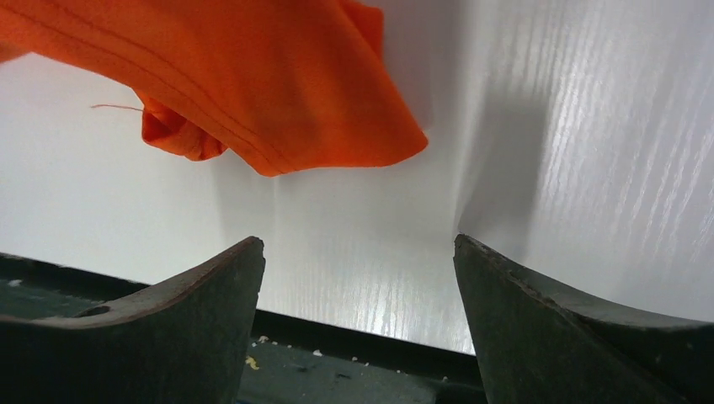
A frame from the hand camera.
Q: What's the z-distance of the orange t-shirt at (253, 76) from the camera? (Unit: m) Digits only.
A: 0.12
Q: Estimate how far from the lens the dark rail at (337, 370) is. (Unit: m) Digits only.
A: 0.19
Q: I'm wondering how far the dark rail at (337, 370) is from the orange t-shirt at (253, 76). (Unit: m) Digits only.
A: 0.15
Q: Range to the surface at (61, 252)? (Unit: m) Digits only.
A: 0.22
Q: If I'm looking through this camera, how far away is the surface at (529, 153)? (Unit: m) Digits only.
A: 0.13
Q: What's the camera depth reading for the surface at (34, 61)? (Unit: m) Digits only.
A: 0.17
